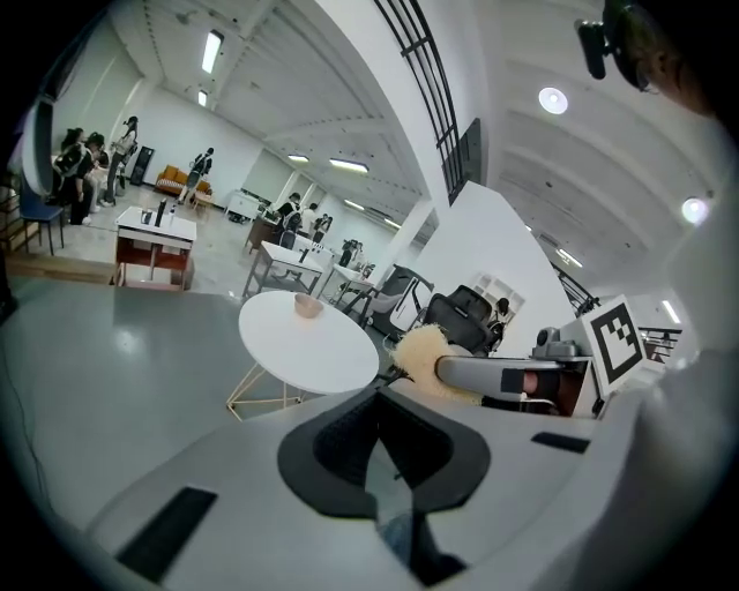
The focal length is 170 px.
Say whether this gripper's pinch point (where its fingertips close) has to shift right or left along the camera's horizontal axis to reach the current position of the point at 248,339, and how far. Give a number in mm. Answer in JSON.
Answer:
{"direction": "left", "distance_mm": 317}

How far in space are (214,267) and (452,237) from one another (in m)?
4.310

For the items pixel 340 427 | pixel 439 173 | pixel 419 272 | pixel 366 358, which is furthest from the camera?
pixel 419 272

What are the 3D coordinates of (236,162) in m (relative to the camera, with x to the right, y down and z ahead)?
(-4.082, -4.103, 3.629)

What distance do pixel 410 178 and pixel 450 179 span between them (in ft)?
3.170

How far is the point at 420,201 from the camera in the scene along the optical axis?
2.918 metres

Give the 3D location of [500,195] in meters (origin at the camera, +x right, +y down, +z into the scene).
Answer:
(2.752, -2.209, 2.919)

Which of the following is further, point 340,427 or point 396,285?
point 396,285

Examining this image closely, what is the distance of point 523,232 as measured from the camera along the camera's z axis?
268.7cm

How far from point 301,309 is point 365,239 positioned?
20.317 feet

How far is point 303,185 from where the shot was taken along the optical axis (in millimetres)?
5357

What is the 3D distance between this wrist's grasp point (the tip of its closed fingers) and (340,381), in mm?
379

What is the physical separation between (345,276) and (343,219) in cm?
486.4

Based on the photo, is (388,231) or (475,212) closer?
(475,212)

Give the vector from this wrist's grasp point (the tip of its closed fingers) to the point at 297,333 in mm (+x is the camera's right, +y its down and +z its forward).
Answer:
(-244, 56, 411)

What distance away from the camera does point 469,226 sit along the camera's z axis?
127.26 inches

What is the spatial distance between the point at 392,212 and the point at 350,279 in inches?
153.57

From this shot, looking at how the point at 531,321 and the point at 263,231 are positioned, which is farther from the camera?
the point at 263,231

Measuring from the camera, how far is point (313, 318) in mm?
644

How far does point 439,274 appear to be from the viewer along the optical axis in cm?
346.3

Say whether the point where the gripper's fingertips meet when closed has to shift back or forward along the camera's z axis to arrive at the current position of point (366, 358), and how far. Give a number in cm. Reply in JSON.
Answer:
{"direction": "forward", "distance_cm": 50.0}

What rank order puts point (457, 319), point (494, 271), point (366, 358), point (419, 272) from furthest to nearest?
point (419, 272), point (494, 271), point (457, 319), point (366, 358)

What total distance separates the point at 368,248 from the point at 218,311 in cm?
557.7

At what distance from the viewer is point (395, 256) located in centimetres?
308.9

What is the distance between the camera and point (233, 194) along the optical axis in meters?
4.053

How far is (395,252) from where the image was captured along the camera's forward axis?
3059mm

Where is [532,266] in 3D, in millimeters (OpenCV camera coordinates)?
(3034, -612, 2577)
